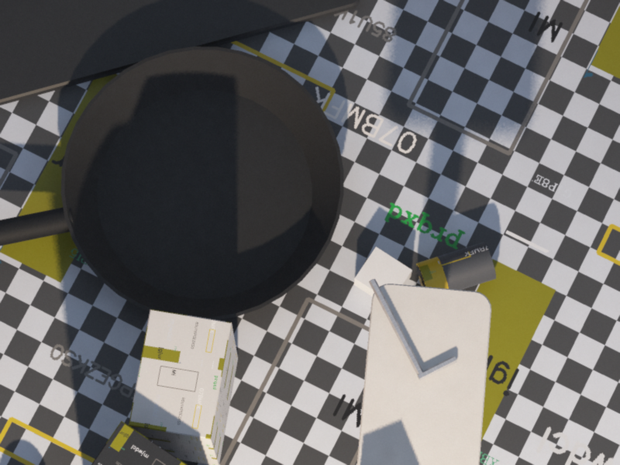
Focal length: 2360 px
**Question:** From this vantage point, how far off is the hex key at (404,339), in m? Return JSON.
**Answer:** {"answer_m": 1.75}

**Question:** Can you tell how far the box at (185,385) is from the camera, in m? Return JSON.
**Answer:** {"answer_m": 1.83}

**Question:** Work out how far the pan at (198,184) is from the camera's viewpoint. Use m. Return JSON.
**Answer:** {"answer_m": 2.04}

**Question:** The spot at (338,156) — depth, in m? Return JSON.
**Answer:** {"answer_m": 2.00}

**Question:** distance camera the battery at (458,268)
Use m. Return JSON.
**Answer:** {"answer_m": 1.99}

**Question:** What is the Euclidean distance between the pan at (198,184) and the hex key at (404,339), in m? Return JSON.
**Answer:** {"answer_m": 0.35}

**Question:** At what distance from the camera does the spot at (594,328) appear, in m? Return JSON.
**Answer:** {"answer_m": 2.01}

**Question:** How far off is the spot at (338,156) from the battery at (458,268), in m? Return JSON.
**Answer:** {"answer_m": 0.14}

